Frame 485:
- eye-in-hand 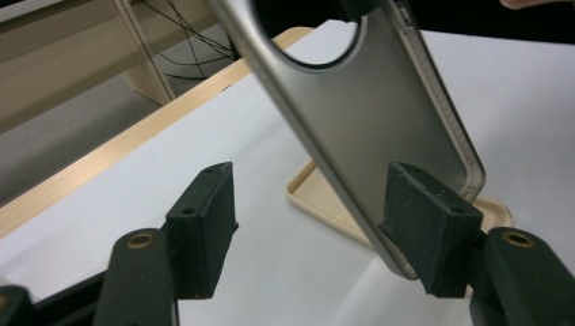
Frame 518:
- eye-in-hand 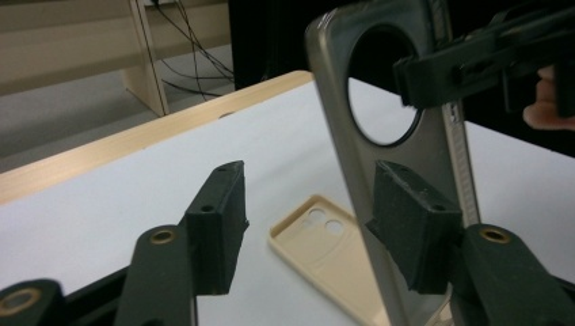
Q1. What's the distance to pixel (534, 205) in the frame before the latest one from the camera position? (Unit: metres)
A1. 0.226 m

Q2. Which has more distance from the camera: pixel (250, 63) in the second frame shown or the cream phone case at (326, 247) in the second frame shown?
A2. pixel (250, 63) in the second frame shown

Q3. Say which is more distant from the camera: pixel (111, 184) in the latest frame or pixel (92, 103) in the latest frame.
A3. pixel (92, 103) in the latest frame

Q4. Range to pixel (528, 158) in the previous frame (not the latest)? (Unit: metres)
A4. 0.259 m

